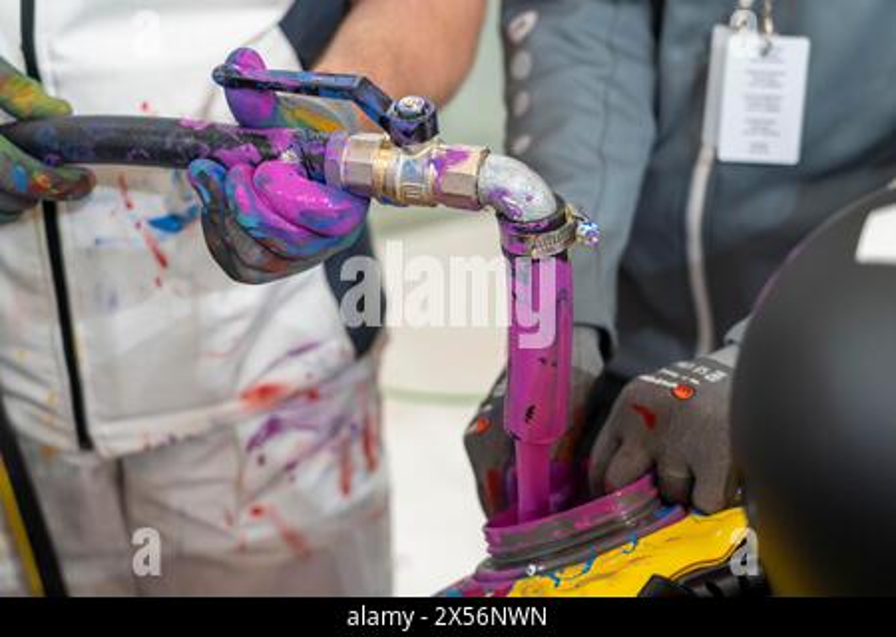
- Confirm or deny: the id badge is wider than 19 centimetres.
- no
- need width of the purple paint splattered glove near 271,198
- roughly 10 centimetres
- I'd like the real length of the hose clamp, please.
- roughly 6 centimetres
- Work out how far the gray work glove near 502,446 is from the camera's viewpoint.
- roughly 125 centimetres
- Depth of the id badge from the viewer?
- roughly 143 centimetres
